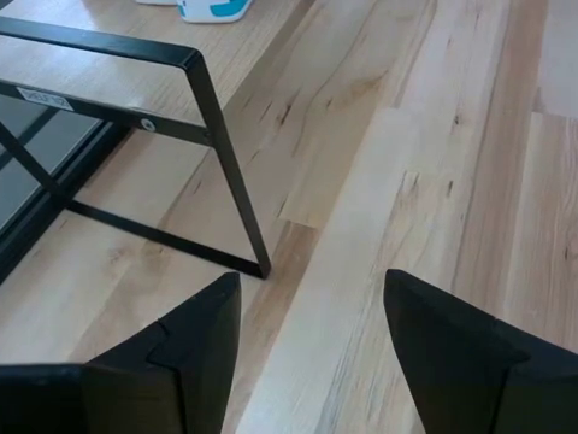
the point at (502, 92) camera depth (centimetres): 36.7
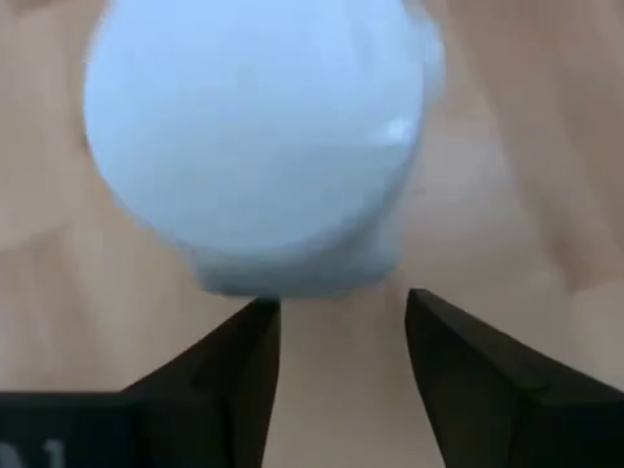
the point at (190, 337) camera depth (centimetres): 12.9
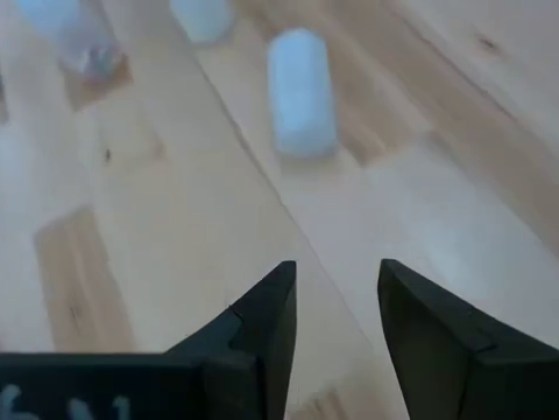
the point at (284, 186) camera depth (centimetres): 20.4
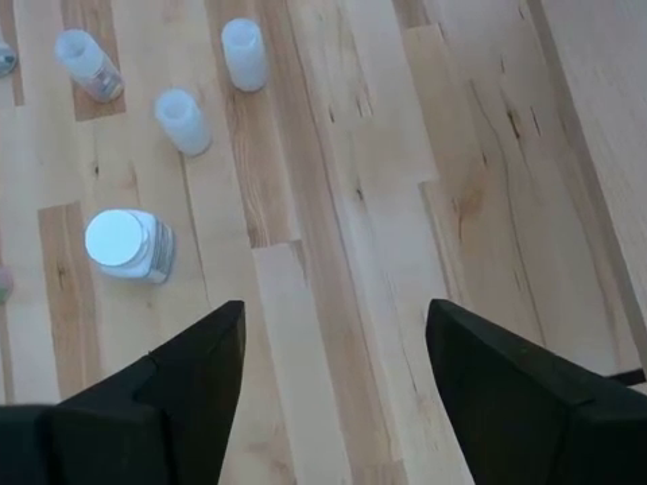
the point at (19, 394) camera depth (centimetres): 33.9
